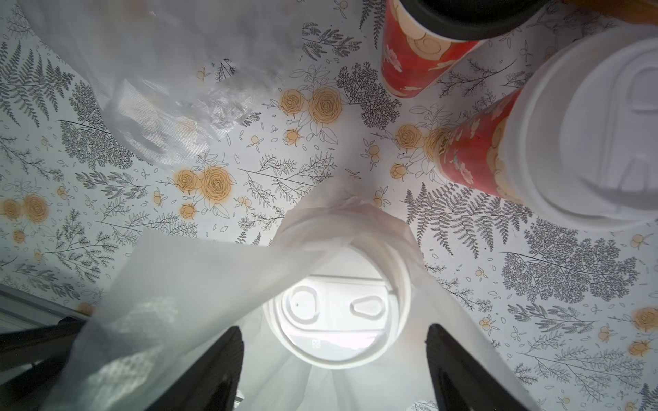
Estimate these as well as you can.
Looking down the gripper's axis, the fingertips are behind the white lid near [593, 127] by 4 centimetres.
To grasp the white lid near [593, 127], the jaws have to slide right.
To bring the jaws onto the white lid near [593, 127] vertically in the wrist view, the gripper should travel 7 centimetres up.
